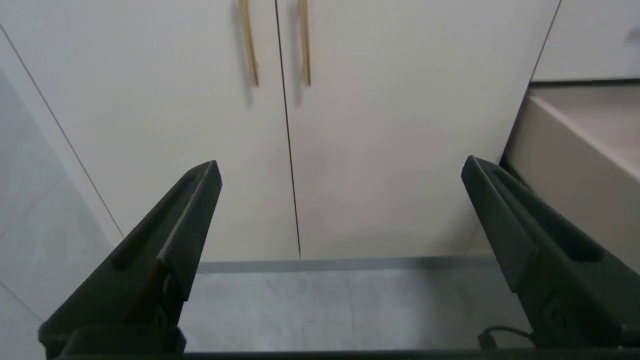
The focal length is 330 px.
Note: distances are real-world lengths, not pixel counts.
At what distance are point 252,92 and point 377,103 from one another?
21.0 cm

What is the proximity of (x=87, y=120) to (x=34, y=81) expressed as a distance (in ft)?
0.293

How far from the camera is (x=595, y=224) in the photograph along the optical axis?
0.454 metres

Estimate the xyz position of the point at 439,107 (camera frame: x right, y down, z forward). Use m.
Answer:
(0.204, -0.132, 0.566)

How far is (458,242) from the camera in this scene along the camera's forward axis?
0.789m

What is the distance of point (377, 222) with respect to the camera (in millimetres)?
740

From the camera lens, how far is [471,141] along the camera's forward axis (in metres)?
0.612

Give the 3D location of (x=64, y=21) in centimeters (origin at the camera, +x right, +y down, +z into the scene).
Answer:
(-37.2, -23.5, 46.8)

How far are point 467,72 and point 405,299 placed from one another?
56.6 centimetres

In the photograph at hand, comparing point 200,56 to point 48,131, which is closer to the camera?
point 200,56

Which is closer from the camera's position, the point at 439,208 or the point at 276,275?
the point at 439,208

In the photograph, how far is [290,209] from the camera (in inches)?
27.79

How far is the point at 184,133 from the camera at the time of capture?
23.03 inches

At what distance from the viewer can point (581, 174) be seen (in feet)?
1.541

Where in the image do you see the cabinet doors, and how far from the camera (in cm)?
(290,110), 56.2 cm

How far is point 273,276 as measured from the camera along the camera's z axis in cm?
88.8

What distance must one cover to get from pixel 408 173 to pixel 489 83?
21.2cm

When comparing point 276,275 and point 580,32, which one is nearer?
point 580,32
